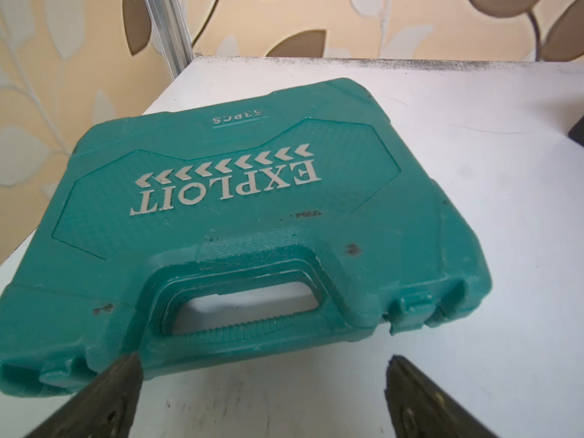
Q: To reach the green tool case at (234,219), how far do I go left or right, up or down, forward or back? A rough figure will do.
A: Move 2 cm left, 2 cm up and 7 cm forward.
